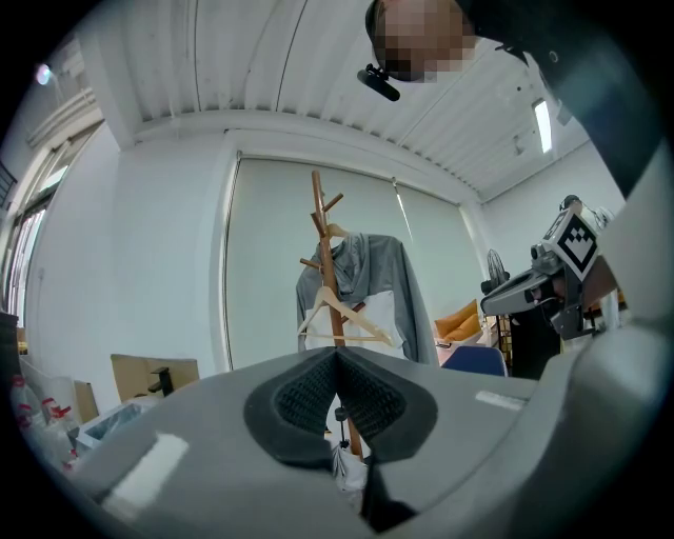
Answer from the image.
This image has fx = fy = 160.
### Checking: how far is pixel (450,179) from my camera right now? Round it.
2.1 metres

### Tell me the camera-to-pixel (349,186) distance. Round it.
1.5 metres

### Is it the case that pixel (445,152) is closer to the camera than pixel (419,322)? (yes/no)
no

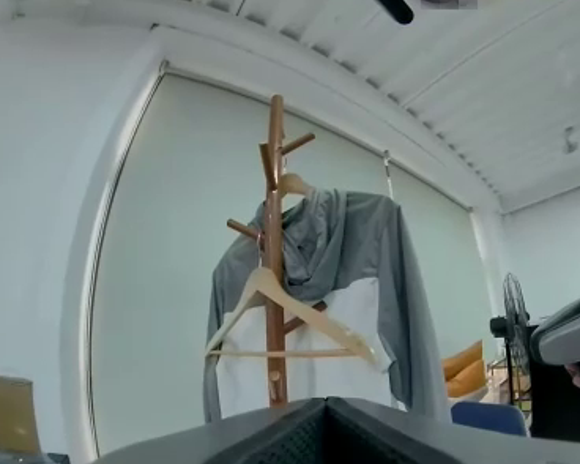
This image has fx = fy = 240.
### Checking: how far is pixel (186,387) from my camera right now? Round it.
0.8 metres

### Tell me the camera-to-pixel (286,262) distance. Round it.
0.4 metres

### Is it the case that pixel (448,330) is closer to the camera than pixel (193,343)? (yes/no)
no

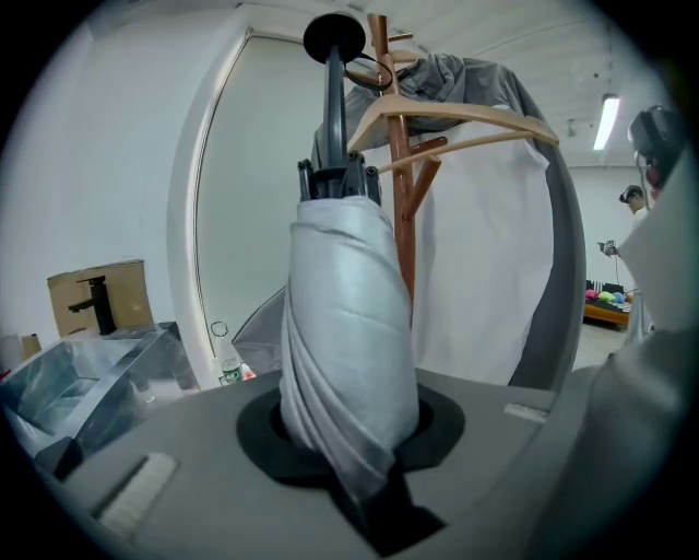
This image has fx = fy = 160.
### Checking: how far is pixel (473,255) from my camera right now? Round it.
0.2 metres

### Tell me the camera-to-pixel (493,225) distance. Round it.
0.2 metres

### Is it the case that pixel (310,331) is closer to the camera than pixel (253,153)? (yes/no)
yes

